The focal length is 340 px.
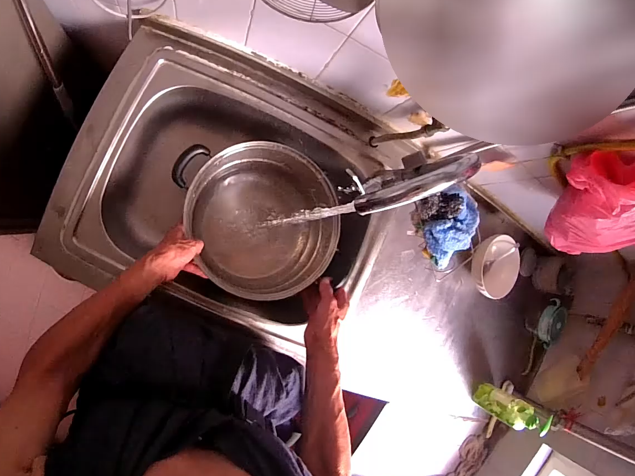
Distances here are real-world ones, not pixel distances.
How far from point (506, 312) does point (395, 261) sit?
0.442 m

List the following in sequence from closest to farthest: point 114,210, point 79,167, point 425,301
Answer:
point 79,167, point 114,210, point 425,301

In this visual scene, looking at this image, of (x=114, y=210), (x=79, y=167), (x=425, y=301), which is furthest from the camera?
(x=425, y=301)

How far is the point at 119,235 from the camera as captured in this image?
2.113 feet

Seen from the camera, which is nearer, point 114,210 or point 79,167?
point 79,167

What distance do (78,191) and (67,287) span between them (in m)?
0.908

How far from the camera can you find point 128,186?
65.6cm

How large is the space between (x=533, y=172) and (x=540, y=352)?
660mm

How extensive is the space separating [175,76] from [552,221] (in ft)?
2.526

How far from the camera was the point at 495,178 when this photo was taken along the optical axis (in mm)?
775

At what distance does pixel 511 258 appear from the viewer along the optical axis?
2.516ft

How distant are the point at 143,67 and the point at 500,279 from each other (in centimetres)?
94.5

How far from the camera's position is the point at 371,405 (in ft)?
2.682

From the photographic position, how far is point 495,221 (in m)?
0.829

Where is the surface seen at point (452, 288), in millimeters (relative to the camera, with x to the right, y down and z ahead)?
(336, 124, 790)

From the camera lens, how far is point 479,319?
822mm

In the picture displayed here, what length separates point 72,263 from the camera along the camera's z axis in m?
0.528

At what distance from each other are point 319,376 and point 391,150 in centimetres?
46.6

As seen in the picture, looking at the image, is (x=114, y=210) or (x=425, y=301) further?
(x=425, y=301)

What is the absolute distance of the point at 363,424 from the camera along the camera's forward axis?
797 millimetres

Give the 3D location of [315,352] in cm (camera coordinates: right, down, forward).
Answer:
(0.2, 19.4, 55.6)

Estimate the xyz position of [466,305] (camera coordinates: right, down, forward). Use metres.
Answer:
(0.387, 0.174, 0.806)
